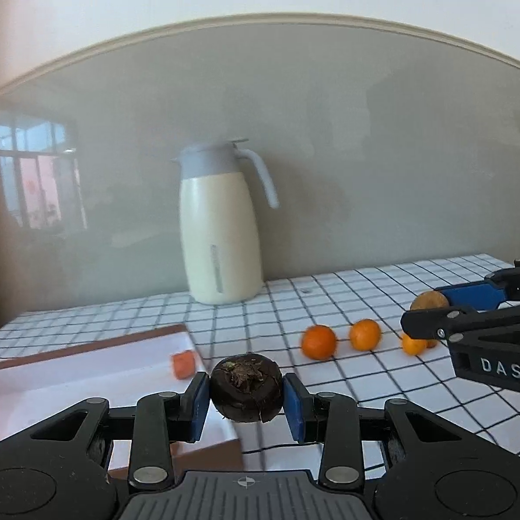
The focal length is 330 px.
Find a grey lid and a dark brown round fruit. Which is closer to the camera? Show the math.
Grey lid: pixel (210, 161), depth ≈ 49.1 cm
Dark brown round fruit: pixel (247, 388), depth ≈ 14.2 cm
Depths: 14.2 < 49.1
Answer: dark brown round fruit
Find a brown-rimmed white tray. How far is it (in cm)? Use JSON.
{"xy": [41, 385], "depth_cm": 34.6}
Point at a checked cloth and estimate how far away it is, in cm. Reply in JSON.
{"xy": [378, 393], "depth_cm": 29.5}
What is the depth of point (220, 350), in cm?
42.0
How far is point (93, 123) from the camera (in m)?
0.550
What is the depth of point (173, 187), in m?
0.607
